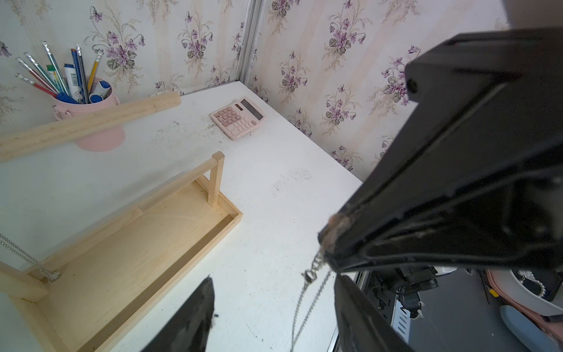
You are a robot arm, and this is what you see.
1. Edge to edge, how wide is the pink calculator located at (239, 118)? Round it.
Around 15 cm across.
